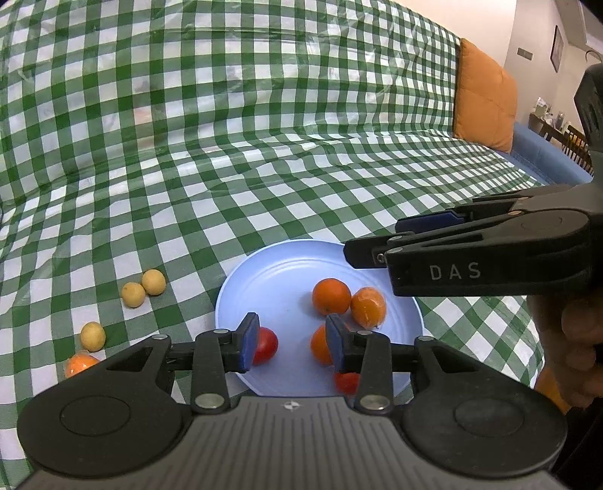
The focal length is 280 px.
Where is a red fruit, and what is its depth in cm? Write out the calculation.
Pixel: (267, 339)
Opposite edges: (263, 363), (270, 329)
Apparent size = √((270 − 263)² + (363 − 329)²) = 35 px
Real size ≈ 2.9 cm
Distance from the camera = focal length × real size / apparent size = 280 × 2.9 / 35 = 23.2 cm
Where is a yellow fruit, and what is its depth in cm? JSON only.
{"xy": [153, 281], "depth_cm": 26.5}
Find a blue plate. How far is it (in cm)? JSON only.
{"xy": [273, 283], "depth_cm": 29.3}
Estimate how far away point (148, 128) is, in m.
0.43
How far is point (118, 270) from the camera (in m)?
0.28
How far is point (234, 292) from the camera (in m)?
0.26
